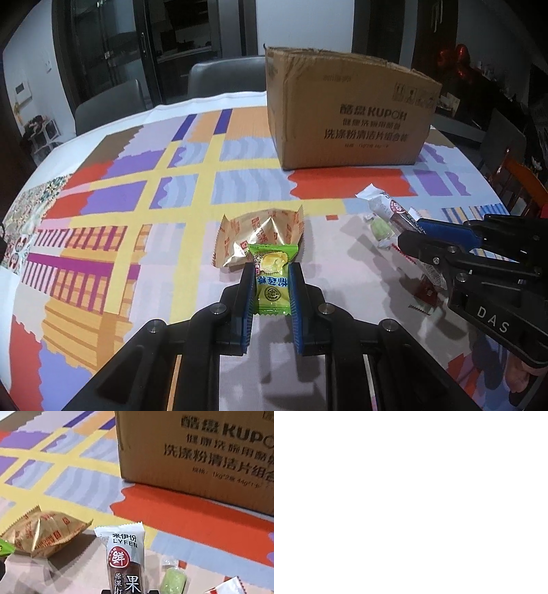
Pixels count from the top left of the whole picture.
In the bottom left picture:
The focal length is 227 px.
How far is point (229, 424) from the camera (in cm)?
16.6
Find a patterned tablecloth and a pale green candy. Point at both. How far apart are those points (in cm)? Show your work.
Patterned tablecloth: at (53, 474), depth ≈ 30.0 cm
Pale green candy: at (174, 582), depth ≈ 17.9 cm
Gap across the image ≈ 19.1 cm
Depth gap = 30.0 − 17.9 = 12.1 cm
Distance = √(gap across the image² + depth gap²) = √(19.1² + 12.1²) = 22.6 cm
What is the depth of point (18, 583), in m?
0.20
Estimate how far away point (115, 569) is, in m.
0.12
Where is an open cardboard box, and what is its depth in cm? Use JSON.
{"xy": [222, 438], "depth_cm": 17.9}
